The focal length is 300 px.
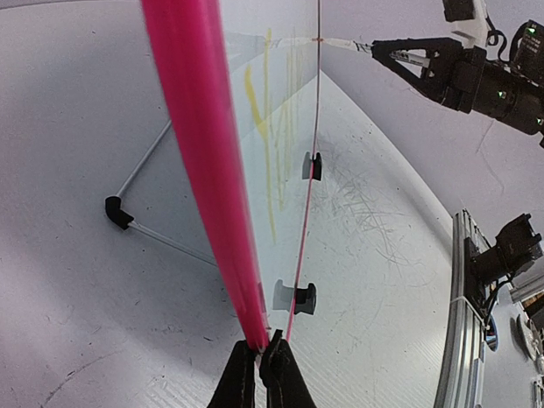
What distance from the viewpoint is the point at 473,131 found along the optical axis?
0.545m

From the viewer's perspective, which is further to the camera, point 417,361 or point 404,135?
point 404,135

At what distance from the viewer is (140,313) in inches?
6.52

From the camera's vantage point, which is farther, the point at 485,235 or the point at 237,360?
the point at 485,235

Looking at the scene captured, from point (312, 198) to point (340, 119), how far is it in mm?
249

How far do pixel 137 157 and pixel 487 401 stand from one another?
0.569 meters

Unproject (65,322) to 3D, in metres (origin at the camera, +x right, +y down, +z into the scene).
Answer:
(-0.118, 0.069, 0.134)

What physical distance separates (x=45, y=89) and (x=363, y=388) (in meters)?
0.391

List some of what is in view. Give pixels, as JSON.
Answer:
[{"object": "black wire stand", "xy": [118, 213]}]

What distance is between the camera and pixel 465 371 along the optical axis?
1.001 ft

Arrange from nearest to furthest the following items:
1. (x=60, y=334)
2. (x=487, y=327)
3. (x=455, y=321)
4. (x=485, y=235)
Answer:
1. (x=60, y=334)
2. (x=455, y=321)
3. (x=487, y=327)
4. (x=485, y=235)

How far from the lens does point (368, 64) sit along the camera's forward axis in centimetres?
60.0

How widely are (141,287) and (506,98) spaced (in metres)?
0.360

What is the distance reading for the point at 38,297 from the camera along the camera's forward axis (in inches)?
5.15

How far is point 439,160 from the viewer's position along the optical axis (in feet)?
2.016

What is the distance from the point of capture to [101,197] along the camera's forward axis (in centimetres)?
19.0

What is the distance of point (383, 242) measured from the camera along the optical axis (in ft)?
1.218

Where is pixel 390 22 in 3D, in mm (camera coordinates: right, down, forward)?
(262, -396, 537)
